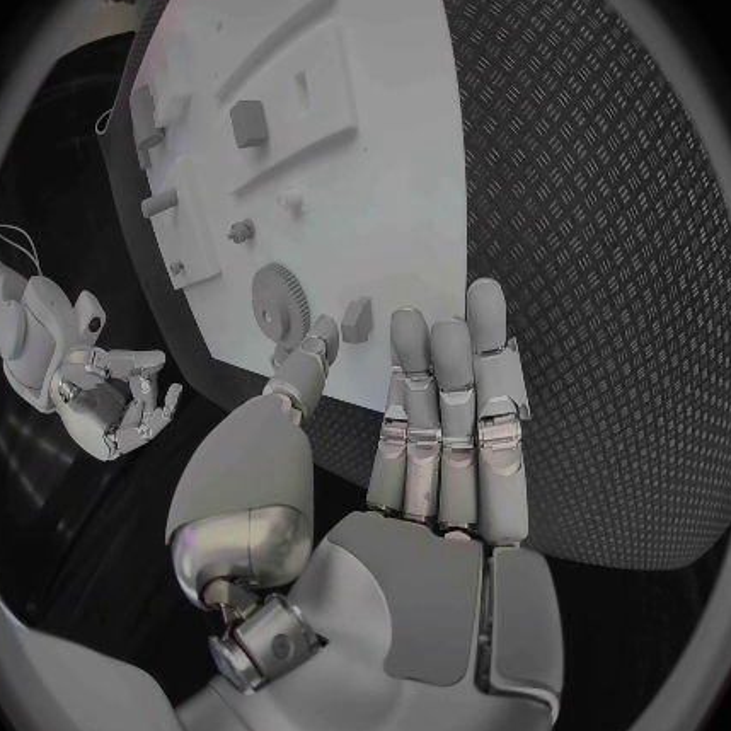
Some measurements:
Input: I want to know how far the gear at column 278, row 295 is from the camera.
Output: 17.0 cm
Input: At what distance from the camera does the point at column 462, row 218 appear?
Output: 10.1 cm
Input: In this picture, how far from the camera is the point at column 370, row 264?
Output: 13.8 cm
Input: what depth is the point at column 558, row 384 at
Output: 11.4 cm
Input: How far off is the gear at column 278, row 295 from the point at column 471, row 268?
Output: 13.5 cm
